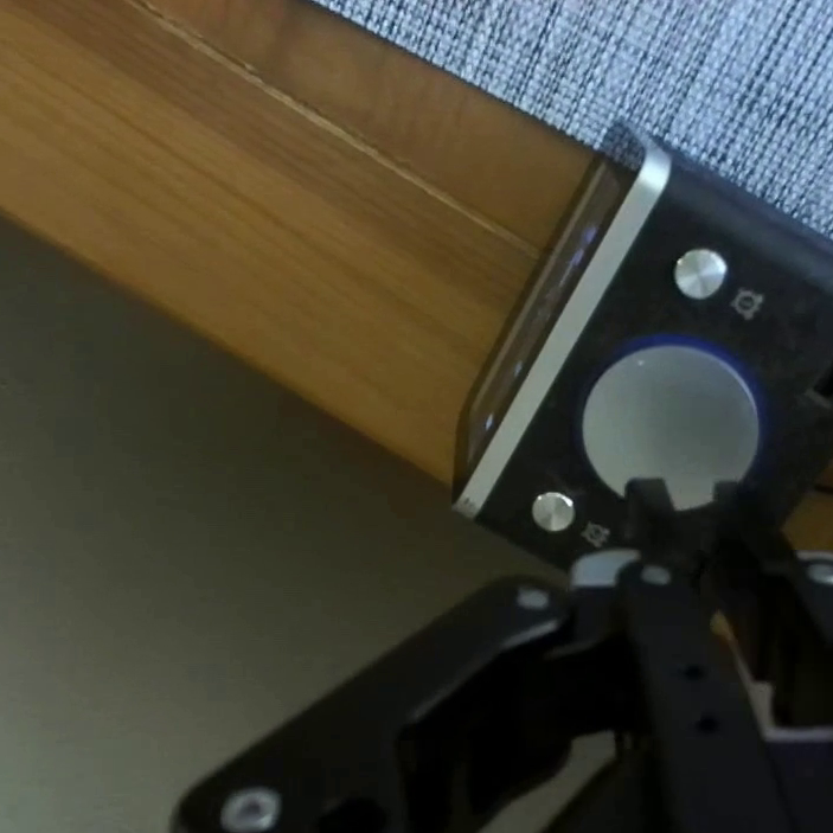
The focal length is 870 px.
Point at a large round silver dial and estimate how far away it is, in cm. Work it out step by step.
Pixel: (666, 416)
Endpoints: (586, 403), (757, 444)
Size in the image = sqrt((757 - 586)**2 + (444 - 403)**2) = 176 px
Physical size ~ 3.7 cm
Distance from the camera = focal length * physical size / size in the image = 870 * 3.7 / 176 = 18.3 cm
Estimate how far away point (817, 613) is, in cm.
11.8
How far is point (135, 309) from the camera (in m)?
0.296
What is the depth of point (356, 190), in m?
0.254
